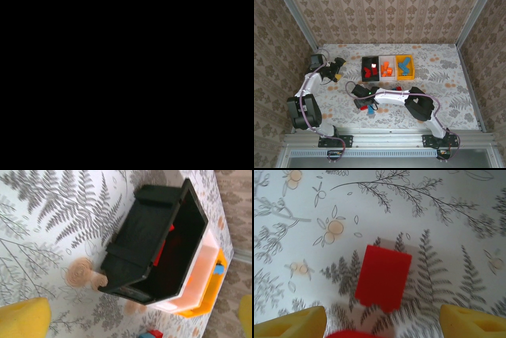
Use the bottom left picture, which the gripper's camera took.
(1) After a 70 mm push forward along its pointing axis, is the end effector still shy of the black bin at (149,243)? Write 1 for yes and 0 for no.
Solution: 1
